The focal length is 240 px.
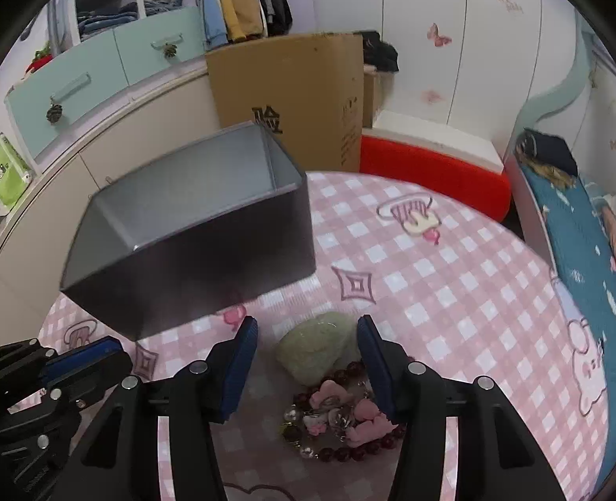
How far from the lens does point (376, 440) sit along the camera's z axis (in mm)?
85

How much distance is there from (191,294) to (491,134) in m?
1.486

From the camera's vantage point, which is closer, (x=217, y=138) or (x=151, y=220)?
(x=217, y=138)

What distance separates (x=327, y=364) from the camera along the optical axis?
0.111 meters

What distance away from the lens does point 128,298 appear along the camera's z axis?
10.1 centimetres

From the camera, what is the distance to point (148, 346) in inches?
4.99

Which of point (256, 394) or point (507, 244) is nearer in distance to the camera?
point (256, 394)

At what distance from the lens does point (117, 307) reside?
0.101 meters

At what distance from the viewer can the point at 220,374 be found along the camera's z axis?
0.074 m

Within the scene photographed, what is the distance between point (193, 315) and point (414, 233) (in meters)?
0.160

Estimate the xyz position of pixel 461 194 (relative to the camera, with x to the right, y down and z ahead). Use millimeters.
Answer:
(715, -267, 956)

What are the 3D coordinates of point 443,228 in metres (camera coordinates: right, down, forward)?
(0.105, -0.018, 0.168)

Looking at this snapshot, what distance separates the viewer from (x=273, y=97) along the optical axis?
2.067 feet

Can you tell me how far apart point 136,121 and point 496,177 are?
135.1 centimetres

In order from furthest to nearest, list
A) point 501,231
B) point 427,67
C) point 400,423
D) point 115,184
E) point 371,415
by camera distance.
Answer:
point 427,67 → point 501,231 → point 115,184 → point 371,415 → point 400,423

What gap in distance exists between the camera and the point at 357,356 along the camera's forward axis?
11.6 cm

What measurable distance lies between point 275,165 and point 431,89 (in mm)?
1278

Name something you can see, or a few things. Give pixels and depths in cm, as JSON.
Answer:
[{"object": "pale green stone", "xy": [316, 351], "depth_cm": 11.4}, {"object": "red cushion", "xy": [434, 173], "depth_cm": 95.3}]
